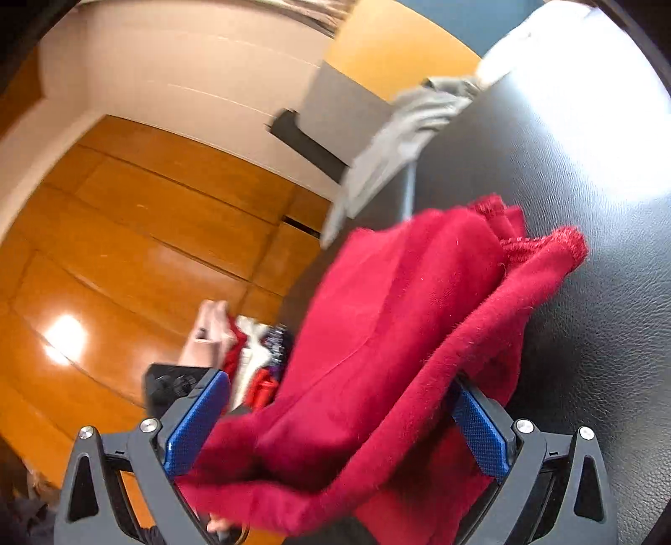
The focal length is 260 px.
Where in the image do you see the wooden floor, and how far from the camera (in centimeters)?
(126, 235), 97.5 centimeters

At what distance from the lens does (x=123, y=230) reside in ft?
3.19

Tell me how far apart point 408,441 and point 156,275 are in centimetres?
131.1

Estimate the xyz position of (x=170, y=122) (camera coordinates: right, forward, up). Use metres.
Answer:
(-1.125, 1.191, 1.163)

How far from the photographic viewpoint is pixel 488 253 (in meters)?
0.11

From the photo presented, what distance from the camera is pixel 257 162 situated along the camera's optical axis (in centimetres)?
149.7

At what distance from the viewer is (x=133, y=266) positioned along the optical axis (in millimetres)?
972

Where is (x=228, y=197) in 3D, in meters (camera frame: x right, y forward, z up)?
(-0.614, 1.321, 0.547)

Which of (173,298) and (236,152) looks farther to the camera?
(236,152)

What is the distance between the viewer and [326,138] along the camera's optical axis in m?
0.98

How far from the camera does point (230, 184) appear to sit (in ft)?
4.43

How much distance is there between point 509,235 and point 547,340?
63mm

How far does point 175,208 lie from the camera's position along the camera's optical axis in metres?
1.15

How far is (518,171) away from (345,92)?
0.92 metres

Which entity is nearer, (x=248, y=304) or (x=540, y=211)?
(x=540, y=211)

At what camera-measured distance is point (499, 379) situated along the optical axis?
9.8 centimetres

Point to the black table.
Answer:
[587, 294]

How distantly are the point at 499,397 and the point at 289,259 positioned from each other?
1.36 metres

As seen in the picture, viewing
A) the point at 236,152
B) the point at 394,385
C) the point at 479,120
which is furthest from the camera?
the point at 236,152
